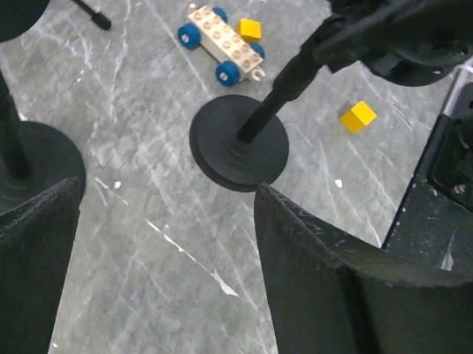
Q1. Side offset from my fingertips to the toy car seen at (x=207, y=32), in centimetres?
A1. 3.2 right

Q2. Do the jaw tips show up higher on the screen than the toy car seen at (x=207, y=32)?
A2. no

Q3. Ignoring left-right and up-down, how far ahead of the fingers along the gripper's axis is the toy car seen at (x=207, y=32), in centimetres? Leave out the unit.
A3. 29.3

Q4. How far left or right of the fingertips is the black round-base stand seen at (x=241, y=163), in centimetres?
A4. 6.6 right

